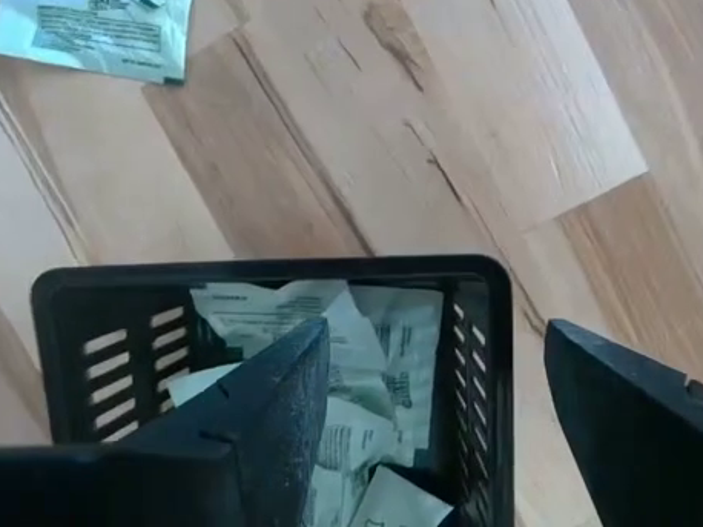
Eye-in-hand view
What's the along-axis gap between the gripper tips and the bin at column 123, row 334?
1.1 inches
Is the bin at column 123, row 334 sitting left or right of the fingertips?
Left
